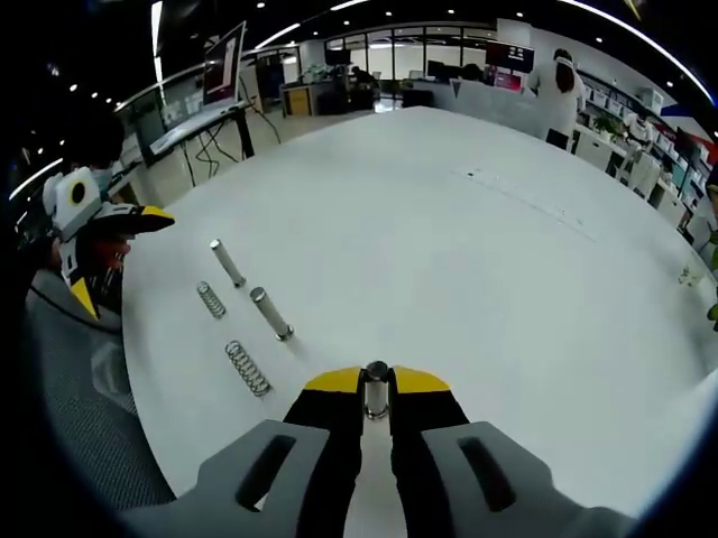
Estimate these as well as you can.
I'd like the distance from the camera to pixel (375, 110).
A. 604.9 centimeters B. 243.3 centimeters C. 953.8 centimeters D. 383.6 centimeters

D

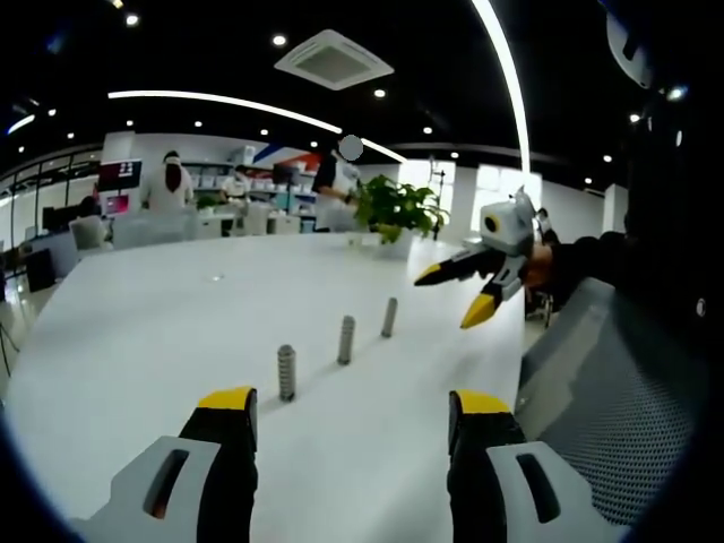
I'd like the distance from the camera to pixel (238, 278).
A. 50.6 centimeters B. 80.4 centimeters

A

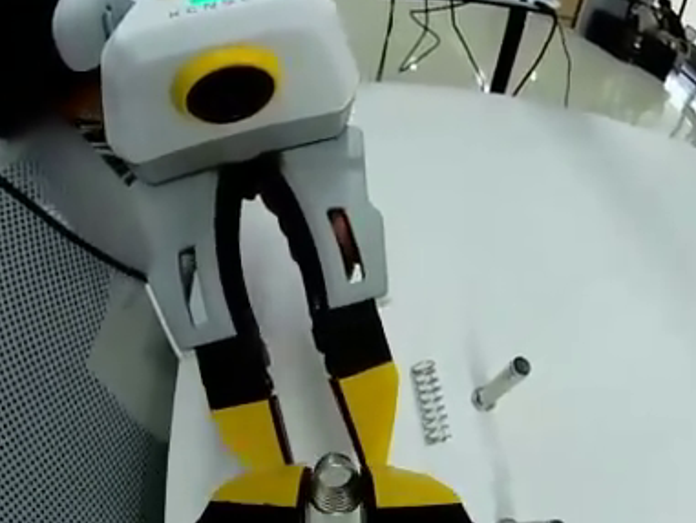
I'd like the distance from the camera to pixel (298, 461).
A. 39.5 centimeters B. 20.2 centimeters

B

